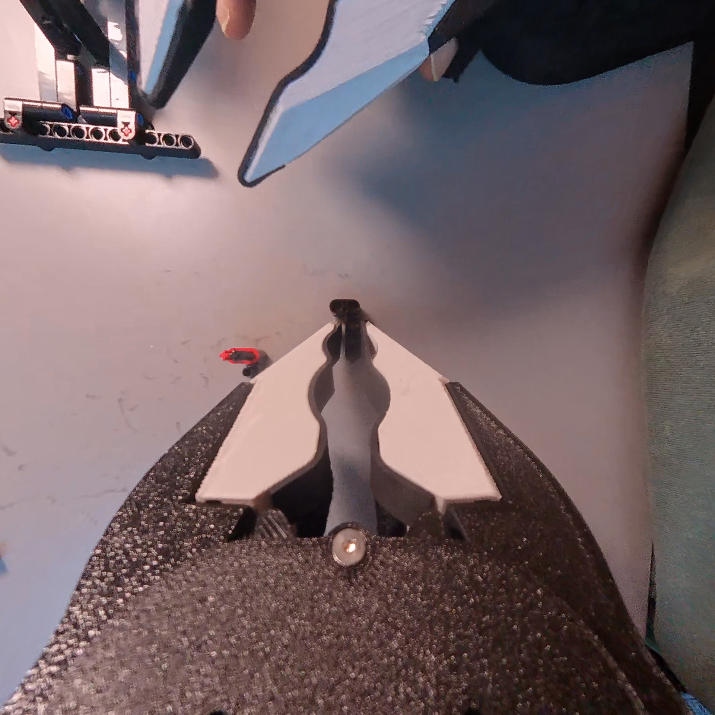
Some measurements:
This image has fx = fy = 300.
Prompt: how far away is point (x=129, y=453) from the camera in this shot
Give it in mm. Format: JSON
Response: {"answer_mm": 150}

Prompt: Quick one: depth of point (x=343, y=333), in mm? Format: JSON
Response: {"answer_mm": 153}

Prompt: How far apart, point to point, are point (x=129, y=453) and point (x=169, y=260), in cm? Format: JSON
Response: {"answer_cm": 9.9}

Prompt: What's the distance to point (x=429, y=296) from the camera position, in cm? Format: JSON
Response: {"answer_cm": 16.1}

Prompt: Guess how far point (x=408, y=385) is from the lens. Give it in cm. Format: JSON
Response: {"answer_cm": 9.6}

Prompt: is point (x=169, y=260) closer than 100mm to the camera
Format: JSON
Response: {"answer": false}

